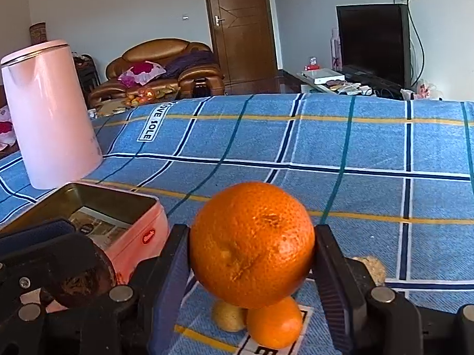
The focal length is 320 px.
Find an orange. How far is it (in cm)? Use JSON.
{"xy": [252, 236], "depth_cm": 10.0}
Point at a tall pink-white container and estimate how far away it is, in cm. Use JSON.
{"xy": [53, 126], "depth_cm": 40.7}
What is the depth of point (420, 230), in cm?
24.7
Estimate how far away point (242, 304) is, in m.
0.101
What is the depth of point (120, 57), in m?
3.796
